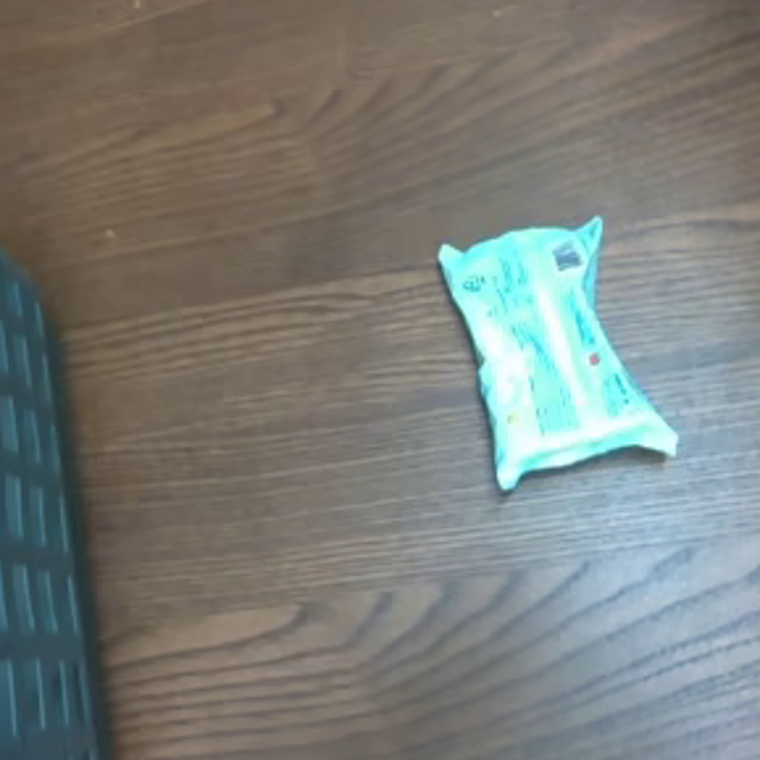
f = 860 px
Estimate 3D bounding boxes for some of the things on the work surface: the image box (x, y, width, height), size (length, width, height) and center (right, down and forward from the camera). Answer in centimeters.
1. light blue plastic packet: [437, 218, 241, 274], [12.3, 7.9, 3.1], [8.2, -1.5, 41.3] cm

